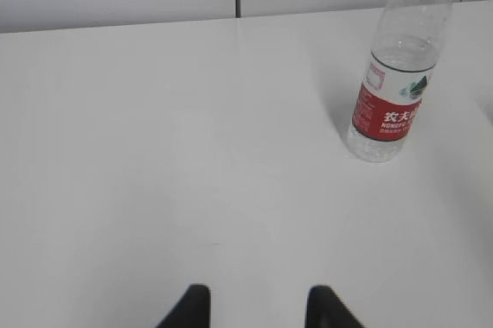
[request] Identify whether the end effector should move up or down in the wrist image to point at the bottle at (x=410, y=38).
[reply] Up
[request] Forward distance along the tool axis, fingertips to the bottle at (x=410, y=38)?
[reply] ~295 millimeters
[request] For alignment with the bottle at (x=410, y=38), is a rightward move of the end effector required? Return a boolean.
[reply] True
